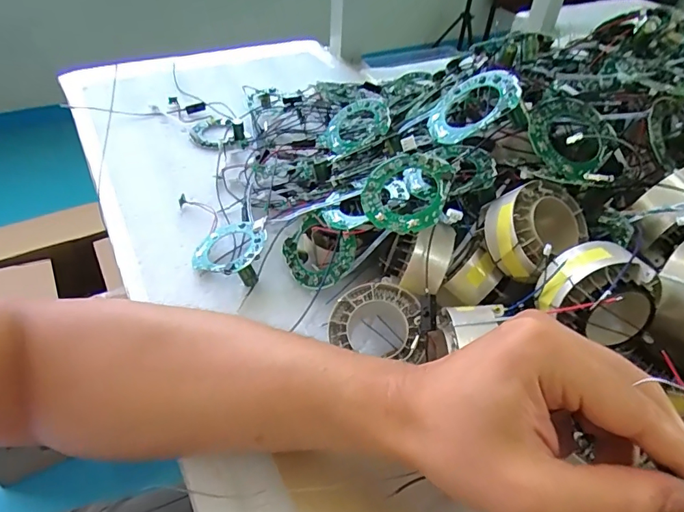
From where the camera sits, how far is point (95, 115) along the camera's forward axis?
1.869ft

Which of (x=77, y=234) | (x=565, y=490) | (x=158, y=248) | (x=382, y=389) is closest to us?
(x=565, y=490)

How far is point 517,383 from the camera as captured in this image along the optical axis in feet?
0.606

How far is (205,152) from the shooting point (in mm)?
538

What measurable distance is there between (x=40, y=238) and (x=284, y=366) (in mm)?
1266

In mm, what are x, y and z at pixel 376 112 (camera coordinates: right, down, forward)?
(34, -139, 457)

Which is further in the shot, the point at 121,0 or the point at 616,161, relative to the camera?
the point at 121,0

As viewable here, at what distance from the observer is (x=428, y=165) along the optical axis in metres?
0.335

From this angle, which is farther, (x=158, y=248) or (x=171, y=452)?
(x=158, y=248)

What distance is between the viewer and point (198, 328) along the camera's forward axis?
276mm

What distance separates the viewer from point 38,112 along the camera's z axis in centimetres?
162.1

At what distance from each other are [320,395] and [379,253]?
0.166 metres

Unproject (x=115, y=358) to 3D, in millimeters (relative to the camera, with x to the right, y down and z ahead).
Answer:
(-128, 58, 267)

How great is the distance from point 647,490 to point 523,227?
167mm

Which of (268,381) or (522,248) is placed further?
(522,248)

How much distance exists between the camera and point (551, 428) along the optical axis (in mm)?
188

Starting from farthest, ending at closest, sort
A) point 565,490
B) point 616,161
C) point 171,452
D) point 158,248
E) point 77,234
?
1. point 77,234
2. point 158,248
3. point 616,161
4. point 171,452
5. point 565,490

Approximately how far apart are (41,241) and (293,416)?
4.187 ft

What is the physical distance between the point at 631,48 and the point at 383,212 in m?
0.271

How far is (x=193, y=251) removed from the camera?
1.338 ft

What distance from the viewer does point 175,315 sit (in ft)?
0.951

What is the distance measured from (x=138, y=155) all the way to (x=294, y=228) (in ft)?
0.845

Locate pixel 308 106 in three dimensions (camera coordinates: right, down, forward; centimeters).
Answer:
(-4.1, -18.5, 58.1)
